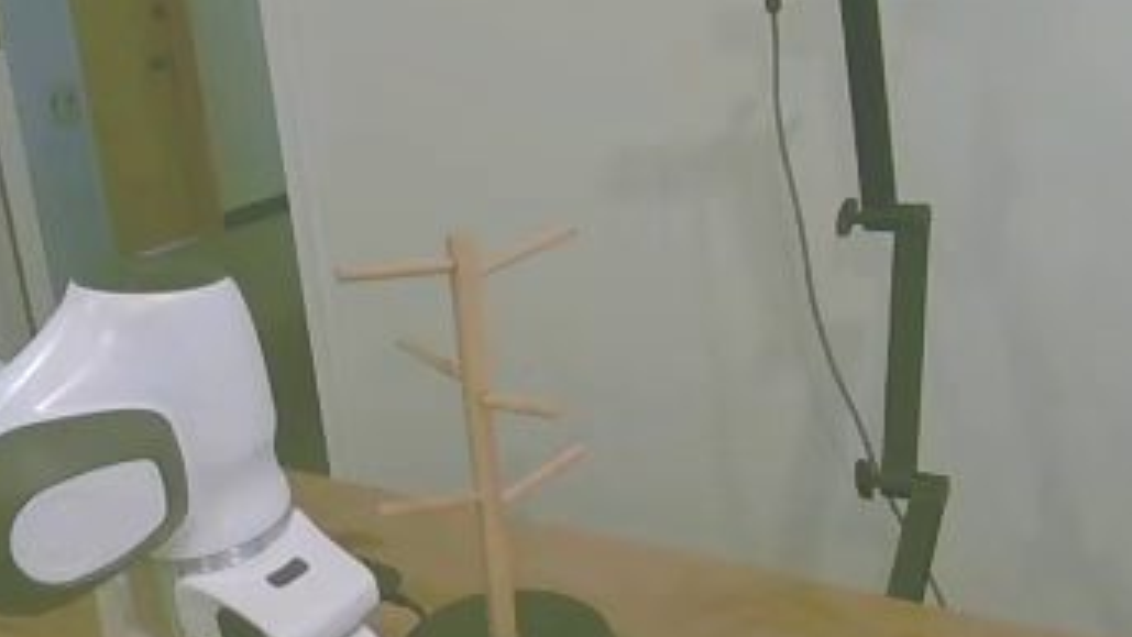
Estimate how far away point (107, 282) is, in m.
0.571
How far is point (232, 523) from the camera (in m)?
0.599
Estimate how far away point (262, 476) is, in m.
0.609
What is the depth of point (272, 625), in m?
0.581
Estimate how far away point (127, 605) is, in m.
0.693
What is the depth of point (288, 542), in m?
0.622
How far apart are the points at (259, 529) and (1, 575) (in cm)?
12.7
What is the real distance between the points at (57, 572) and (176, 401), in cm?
8.8
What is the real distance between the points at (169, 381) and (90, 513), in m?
0.067
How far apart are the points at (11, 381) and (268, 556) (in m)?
0.148
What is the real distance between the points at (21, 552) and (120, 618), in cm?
19.5
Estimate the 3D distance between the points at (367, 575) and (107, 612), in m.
0.181
